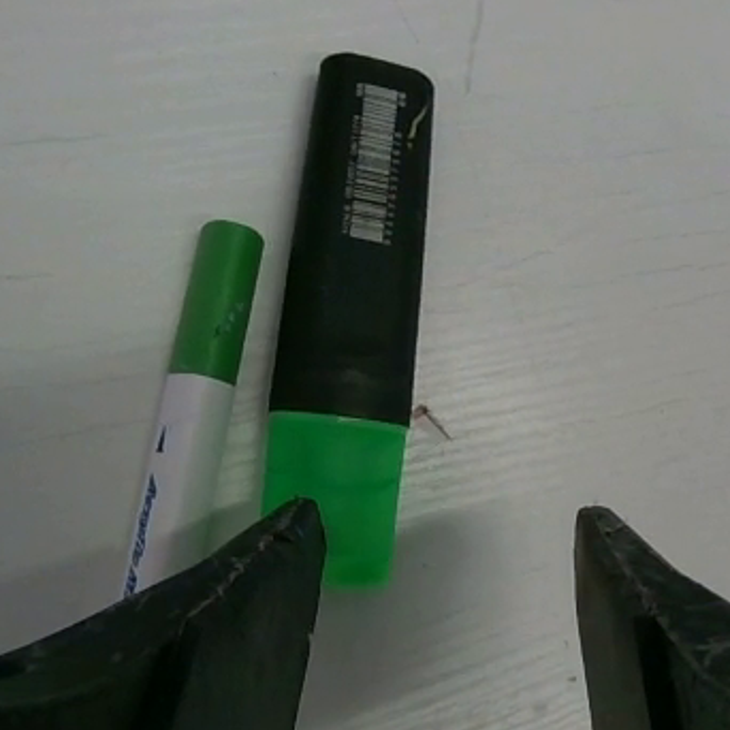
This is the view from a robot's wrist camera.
L/R of the short green plastic cap w.r.t. gripper	left
end effector to the short green plastic cap axial	0.7 centimeters
